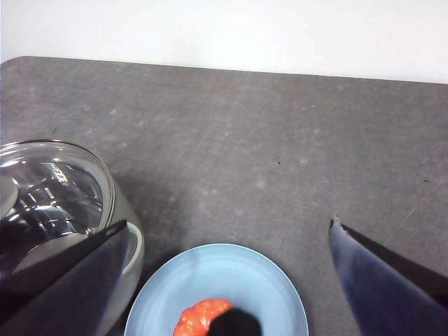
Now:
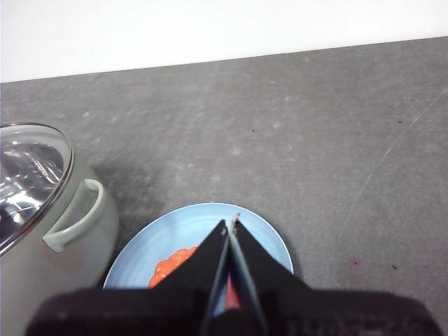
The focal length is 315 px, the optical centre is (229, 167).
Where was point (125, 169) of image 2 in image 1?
[150, 184]
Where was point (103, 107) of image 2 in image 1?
[131, 106]
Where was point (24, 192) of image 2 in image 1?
[54, 201]
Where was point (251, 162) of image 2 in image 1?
[275, 199]
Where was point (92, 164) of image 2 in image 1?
[118, 172]
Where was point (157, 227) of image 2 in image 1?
[180, 261]
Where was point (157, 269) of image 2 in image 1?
[182, 319]
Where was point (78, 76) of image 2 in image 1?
[105, 63]
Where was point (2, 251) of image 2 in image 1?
hidden
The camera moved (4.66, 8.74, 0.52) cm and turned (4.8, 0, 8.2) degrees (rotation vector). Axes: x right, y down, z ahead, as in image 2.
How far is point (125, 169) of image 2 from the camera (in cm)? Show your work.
Same point in image 1: (150, 184)
Lens distortion: small
Without the rotation = (150, 184) rotated by (-4.8, 0, -8.2) degrees = (154, 222)
Disparity in y = 222 − 169 = 53 px
Pixels from centre = 222 − 167 = 55 px
Depth = (focal length × move down − pixels from centre × move ahead) / disparity = (315 × 8.74 − 55 × 0.52) / 53 = (2753.1 − 28.6) / 53 = 2724.5 / 53 = 51.4 cm
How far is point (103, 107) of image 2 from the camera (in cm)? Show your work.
Same point in image 1: (131, 106)
Lens distortion: small
Without the rotation = (131, 106) rotated by (-4.8, 0, -8.2) degrees = (126, 147)
Disparity in y = 147 − 107 = 40 px
Pixels from centre = 147 − 167 = -20 px
Depth = (focal length × move down − pixels from centre × move ahead) / disparity = (315 × 8.74 − (-20) × 0.52) / 40 = (2753.1 − (-10.4)) / 40 = 2763.5 / 40 = 69.1 cm
